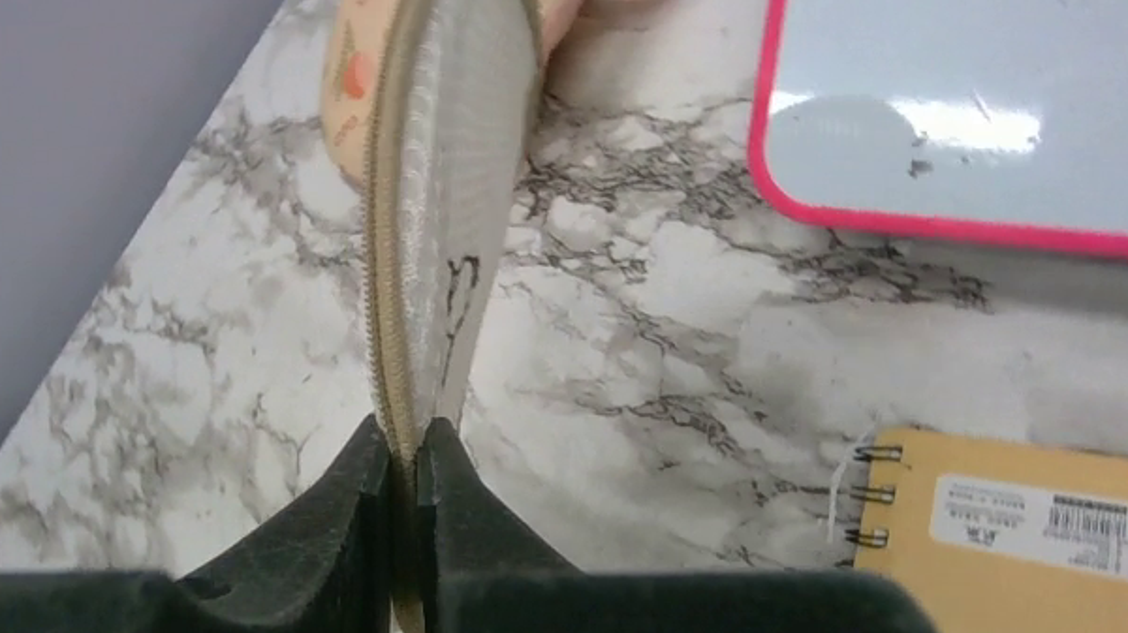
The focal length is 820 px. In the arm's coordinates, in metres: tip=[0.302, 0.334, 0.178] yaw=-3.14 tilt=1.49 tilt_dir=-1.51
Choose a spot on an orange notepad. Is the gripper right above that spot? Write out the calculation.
Orange notepad: pixel (1061, 551)
Spot straight below the gripper: (717, 621)
Gap right in the image ≈ 0.095 m
Gap up in the image ≈ 0.000 m
Image right, in the arm's axes = (cos(yaw), sin(yaw)) = (cos(-3.14), sin(-3.14)) = (-1.000, -0.002)
Image up, in the arm's axes = (-sin(yaw), cos(yaw)) = (0.002, -1.000)
Move = gap right * image right + gap up * image up = 0.095 * (-1.000, -0.002) + 0.000 * (0.002, -1.000) = (-0.095, 0.000) m
Target = tip + move = (0.302, 0.334) + (-0.095, 0.000) = (0.207, 0.334) m
Distance to move = sqrt((-0.095)^2 + 0.000^2) = 0.095 m
Lined up (within 0.02 m)? 0.095 >= 0.02, so no
